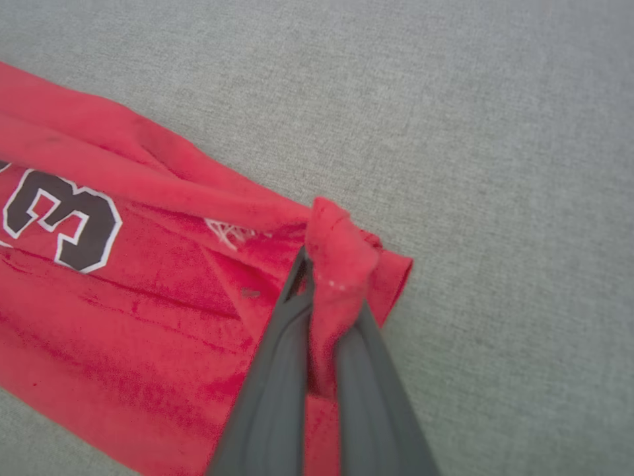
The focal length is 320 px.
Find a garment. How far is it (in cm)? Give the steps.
Pixel: (98, 250)
Edge pixels: (44, 414), (172, 133)
Size in the image = sqrt((172 - 44)^2 + (414 - 133)^2) = 309 px
Actual size: about 15.1 cm
Depth = focal length * actual size / size in the image = 320 * 15.1 / 309 = 15.6 cm
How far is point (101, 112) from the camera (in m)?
0.18
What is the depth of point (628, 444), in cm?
12.0
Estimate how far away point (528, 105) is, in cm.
17.8
